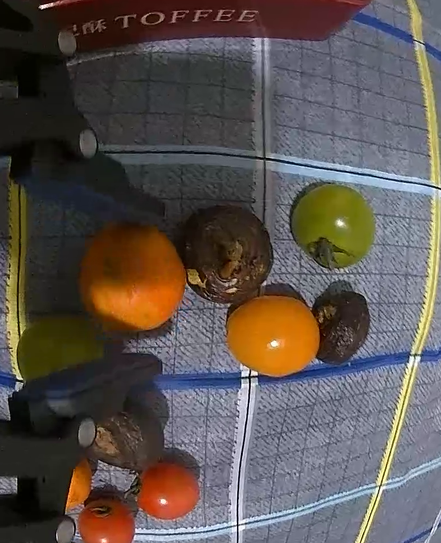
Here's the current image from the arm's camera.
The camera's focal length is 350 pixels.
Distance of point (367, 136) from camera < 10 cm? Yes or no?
No.
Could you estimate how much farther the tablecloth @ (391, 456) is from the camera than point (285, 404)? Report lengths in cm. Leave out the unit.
2.7
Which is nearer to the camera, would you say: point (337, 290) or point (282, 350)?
point (282, 350)
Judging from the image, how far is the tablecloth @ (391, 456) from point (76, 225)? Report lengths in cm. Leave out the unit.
23.9
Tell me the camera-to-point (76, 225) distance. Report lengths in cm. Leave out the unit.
13.9
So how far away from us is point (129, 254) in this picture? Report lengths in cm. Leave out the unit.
11.1
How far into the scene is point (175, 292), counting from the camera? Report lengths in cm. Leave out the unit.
11.8
